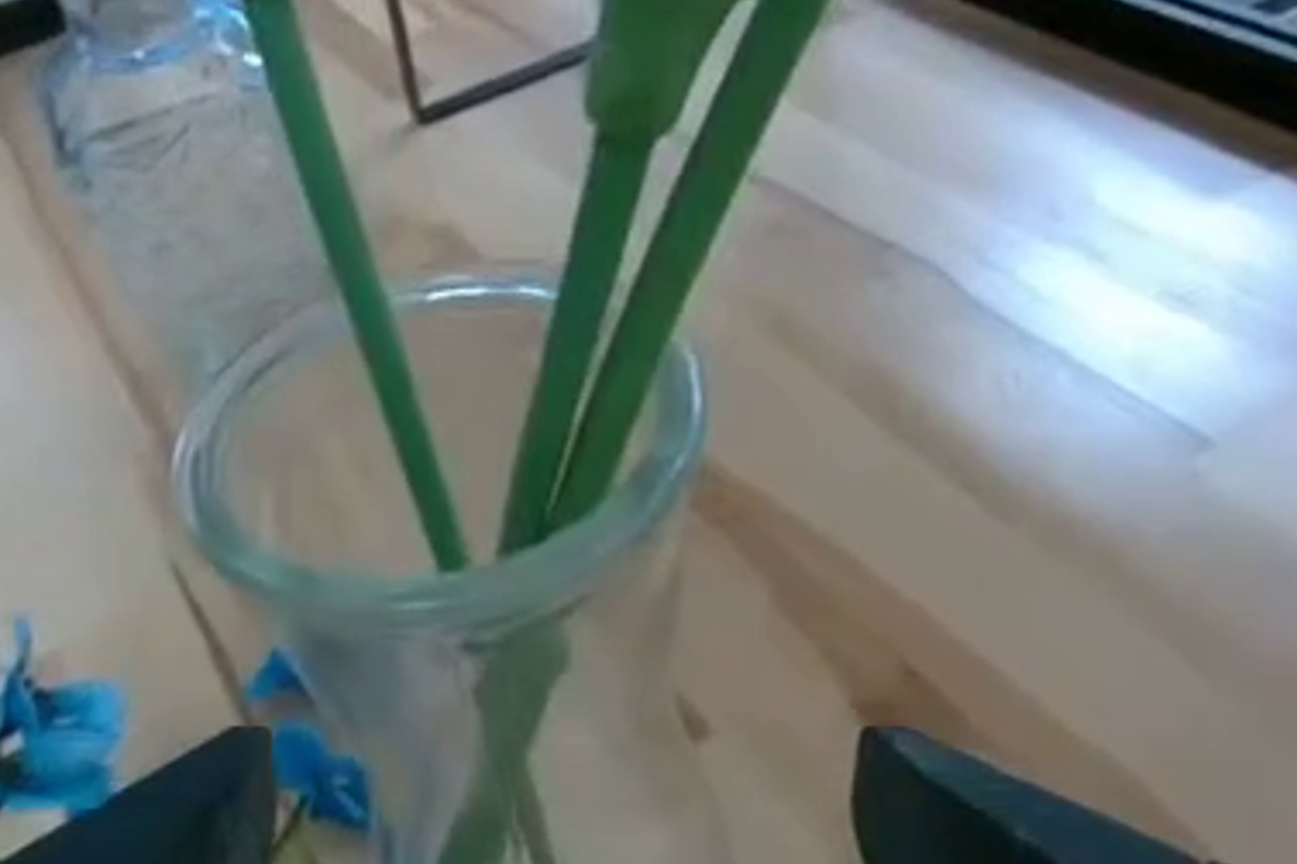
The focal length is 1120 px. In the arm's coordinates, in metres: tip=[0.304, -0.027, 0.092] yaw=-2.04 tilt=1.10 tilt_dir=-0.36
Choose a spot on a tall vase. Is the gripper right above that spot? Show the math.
Tall vase: at (486, 669)
Where the gripper would land: (594, 781)
Error right in the image: about -0.006 m
Error up in the image: about -0.002 m
Image right, in the arm's axes = (cos(yaw), sin(yaw)) = (cos(-2.04), sin(-2.04)) = (-0.452, -0.892)
Image up, in the arm's axes = (-sin(yaw), cos(yaw)) = (0.892, -0.452)
Move = error right * image right + error up * image up = -0.006 * (-0.452, -0.892) + (-0.002) * (0.892, -0.452) = (0.001, 0.006) m
Target = tip + move = (0.304, -0.027) + (0.001, 0.006) = (0.305, -0.021) m
Length of the move = sqrt(0.001^2 + 0.006^2) = 0.006 m
Lined up (within 0.02 m)? 0.006 < 0.02, so yes
